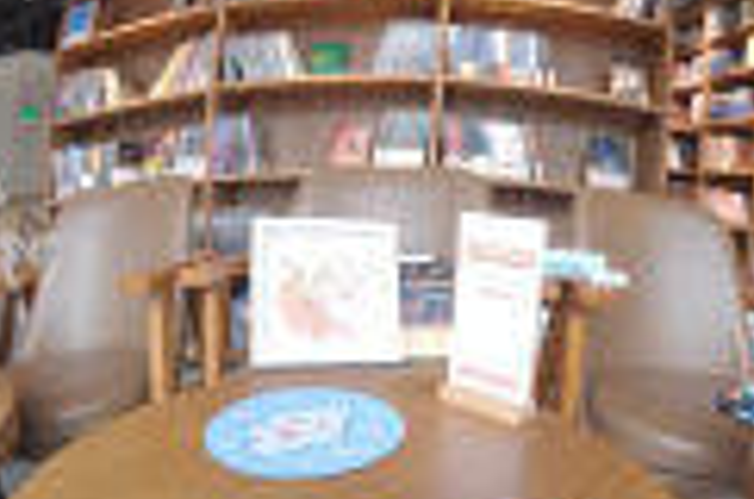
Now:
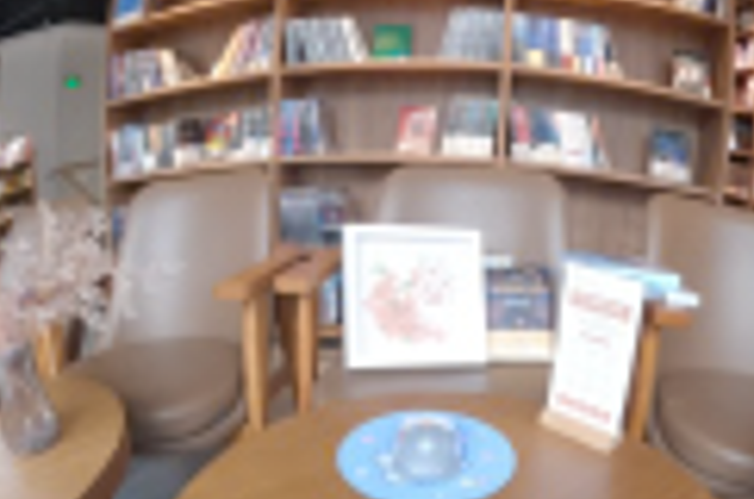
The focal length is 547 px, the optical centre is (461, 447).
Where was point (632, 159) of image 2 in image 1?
[569, 170]
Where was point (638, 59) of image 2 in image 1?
[575, 69]
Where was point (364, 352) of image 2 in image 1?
[270, 349]
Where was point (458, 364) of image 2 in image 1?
[370, 362]
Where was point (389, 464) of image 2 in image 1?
[259, 436]
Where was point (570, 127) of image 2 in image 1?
[504, 139]
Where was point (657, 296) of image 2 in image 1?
[581, 275]
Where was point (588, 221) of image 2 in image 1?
hidden
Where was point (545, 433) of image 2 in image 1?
[446, 408]
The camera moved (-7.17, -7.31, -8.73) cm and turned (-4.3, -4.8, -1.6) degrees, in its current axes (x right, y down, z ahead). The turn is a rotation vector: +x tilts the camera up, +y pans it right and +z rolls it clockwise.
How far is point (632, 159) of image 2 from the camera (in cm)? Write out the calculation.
Same point in image 1: (569, 170)
Lens distortion: too large to triangulate
Depth by eye ~ 202.5 cm
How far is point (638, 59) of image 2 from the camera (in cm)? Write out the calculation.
Same point in image 1: (575, 69)
Lens distortion: too large to triangulate
Depth by eye ~ 178.2 cm
